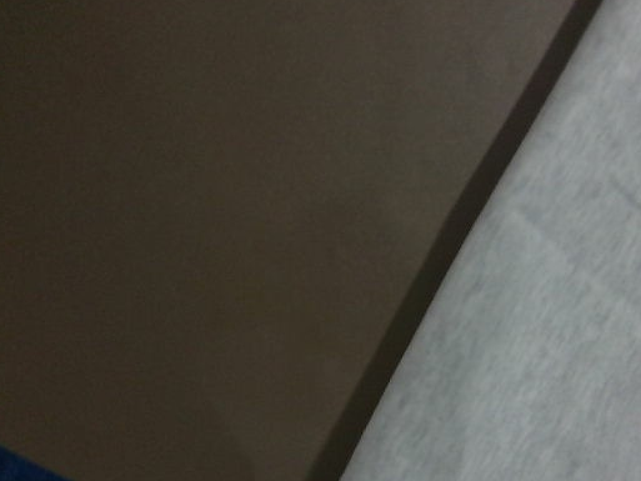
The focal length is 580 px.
Operator: Compute the norm of the vector from the point at column 364, row 124 to the point at column 335, row 23.
[A] 31 mm
[B] 112 mm
[C] 59 mm
[D] 213 mm
Robot: [A] 31 mm
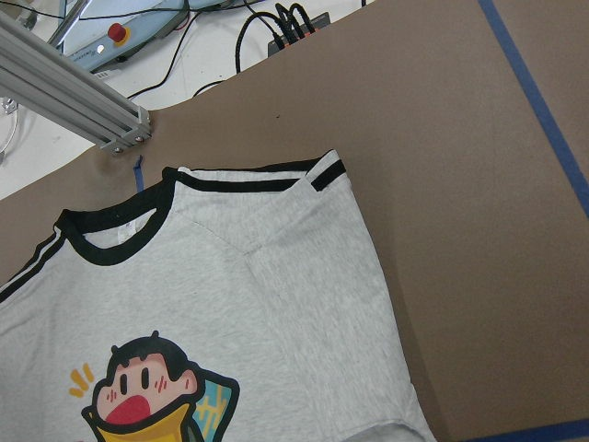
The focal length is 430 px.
Operator: Compute the norm of the vector from the point at column 252, row 225 to the point at column 453, row 134.
[A] 197 mm
[B] 348 mm
Robot: [A] 197 mm
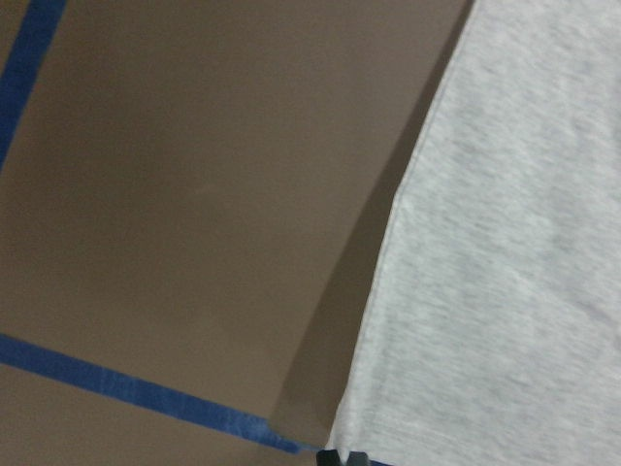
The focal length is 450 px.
Operator: Compute the norm of the vector from the point at column 114, row 407 to the point at column 452, row 156.
[A] 83 mm
[B] 44 mm
[C] 154 mm
Robot: [C] 154 mm
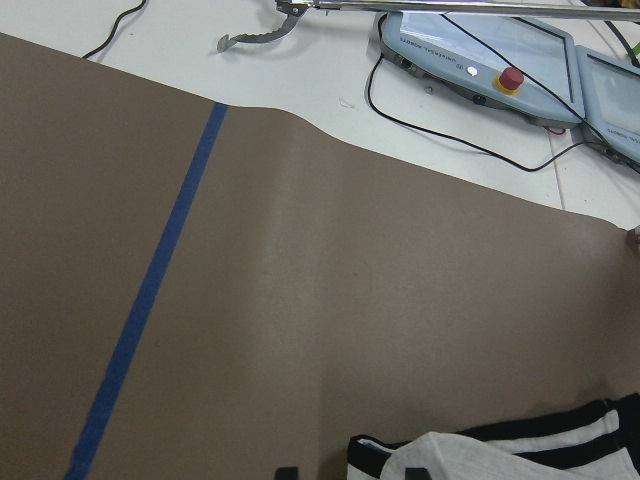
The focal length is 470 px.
Operator: Compute the norm of the vector from the point at column 359, row 172 to the point at column 355, row 79.
[A] 185 mm
[B] 273 mm
Robot: [B] 273 mm
